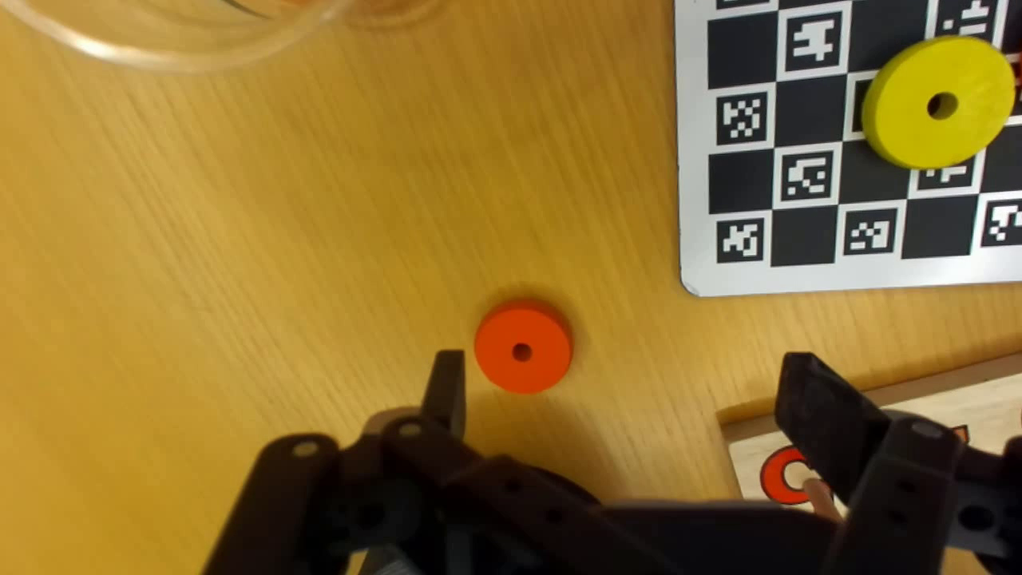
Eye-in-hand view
**Question:** If the wrist rolled 180 degrees so the camera is upside down, would the yellow disc at pixel (938, 102) show up to the right or left of the orange disc at pixel (523, 336)?
**Answer:** left

**Question:** If the orange disc at pixel (523, 336) were moved to the other side of the yellow disc at pixel (938, 102), which way would it travel in the picture, left or right?
**Answer:** right

**Question:** If the photo is revealed on screen with a downward wipe, which of the orange disc at pixel (523, 336) or the yellow disc at pixel (938, 102) shows up first?
**Answer:** the yellow disc

